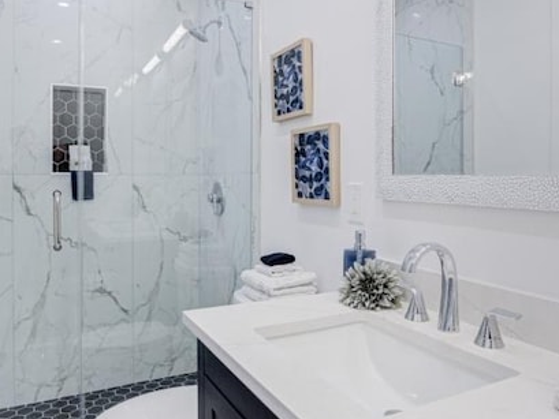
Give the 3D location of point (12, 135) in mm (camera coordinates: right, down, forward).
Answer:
(-1282, -357, 2311)

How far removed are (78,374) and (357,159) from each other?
5.89 feet

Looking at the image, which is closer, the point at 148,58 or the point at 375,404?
the point at 375,404

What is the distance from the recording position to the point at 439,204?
117cm

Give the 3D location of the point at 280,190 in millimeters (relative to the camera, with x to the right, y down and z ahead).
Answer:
(6, -80, 1966)

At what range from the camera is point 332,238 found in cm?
160

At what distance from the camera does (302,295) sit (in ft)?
4.90

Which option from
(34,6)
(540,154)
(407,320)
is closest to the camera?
(540,154)

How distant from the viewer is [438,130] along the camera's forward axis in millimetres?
1186

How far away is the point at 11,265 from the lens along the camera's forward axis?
2343mm

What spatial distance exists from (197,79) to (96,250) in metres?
1.00

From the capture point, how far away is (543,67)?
940mm

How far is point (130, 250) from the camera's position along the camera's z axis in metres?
2.43

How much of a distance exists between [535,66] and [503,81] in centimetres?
8

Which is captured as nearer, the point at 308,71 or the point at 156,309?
the point at 308,71

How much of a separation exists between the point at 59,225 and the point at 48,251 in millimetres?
135

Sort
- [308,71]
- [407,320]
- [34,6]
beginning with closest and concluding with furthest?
1. [407,320]
2. [308,71]
3. [34,6]

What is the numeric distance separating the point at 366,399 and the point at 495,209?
0.50 metres

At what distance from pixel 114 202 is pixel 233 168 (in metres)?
0.62

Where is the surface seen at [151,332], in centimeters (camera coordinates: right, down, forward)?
(-65, 62, 249)

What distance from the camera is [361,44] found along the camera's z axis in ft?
4.62

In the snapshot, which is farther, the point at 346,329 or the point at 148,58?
the point at 148,58

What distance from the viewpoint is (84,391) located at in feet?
7.76
